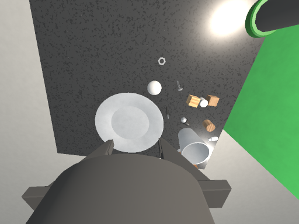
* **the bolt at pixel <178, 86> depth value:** 37.6 centimeters
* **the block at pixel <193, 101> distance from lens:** 37.6 centimeters
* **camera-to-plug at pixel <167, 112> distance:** 41.4 centimeters
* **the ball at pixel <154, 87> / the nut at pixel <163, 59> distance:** 8.5 centimeters
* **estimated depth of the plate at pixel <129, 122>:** 43.2 centimeters
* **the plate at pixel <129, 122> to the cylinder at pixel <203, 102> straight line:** 25.6 centimeters
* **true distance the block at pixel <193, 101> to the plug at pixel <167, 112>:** 9.1 centimeters
